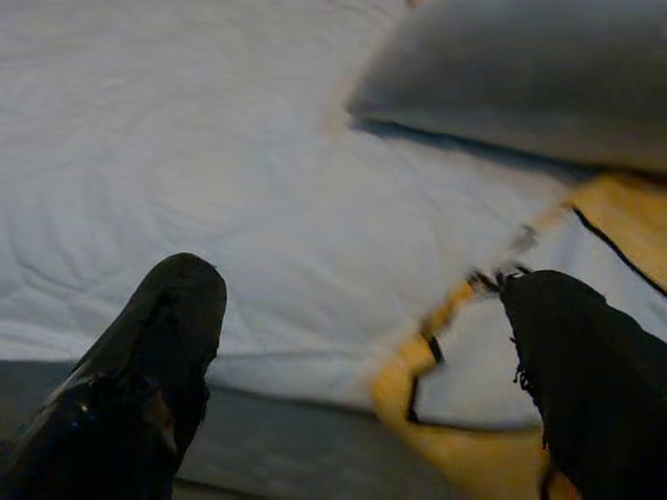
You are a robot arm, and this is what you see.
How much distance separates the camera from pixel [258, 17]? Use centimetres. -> 65.1
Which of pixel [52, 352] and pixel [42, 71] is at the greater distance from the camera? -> pixel [42, 71]
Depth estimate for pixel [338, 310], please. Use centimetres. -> 27.6
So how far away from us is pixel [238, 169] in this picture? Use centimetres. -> 36.2
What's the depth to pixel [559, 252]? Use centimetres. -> 27.0
